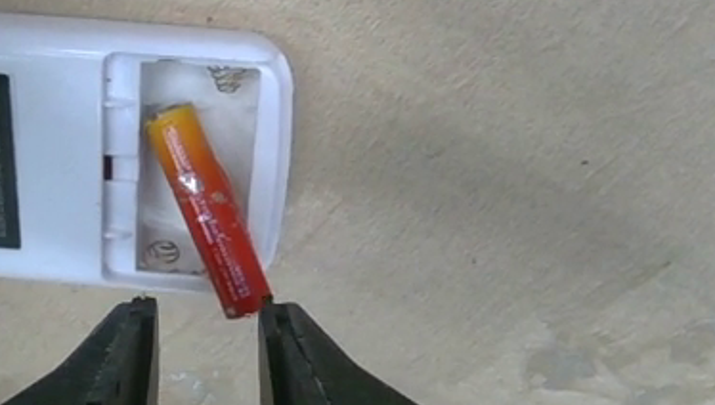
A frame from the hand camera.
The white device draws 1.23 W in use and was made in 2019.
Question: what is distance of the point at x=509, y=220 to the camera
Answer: 18.5cm

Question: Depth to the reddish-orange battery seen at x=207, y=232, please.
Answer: 15.5cm

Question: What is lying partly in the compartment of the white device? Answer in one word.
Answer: Battery

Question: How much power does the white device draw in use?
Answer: 1.23 W

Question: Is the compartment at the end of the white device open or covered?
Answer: The compartment is open.

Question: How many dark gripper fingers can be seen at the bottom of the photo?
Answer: Two

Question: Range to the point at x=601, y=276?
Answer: 19.3cm

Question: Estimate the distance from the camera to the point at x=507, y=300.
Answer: 19.4cm

